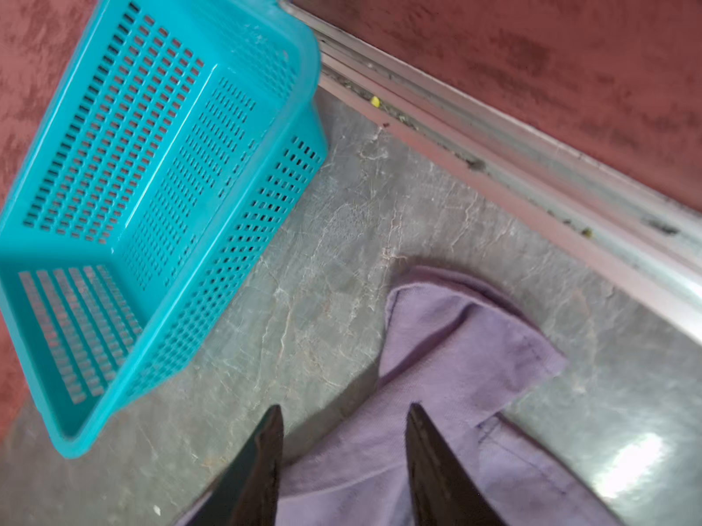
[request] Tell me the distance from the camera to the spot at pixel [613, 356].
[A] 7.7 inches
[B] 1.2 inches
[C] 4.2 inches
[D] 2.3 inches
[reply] [A]
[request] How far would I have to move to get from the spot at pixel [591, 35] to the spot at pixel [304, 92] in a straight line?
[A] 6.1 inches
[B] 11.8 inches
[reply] [A]
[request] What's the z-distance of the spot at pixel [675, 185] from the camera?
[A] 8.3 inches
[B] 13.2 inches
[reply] [A]
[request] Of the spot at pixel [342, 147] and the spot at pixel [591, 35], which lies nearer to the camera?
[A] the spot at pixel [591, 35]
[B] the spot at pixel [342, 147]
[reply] [A]
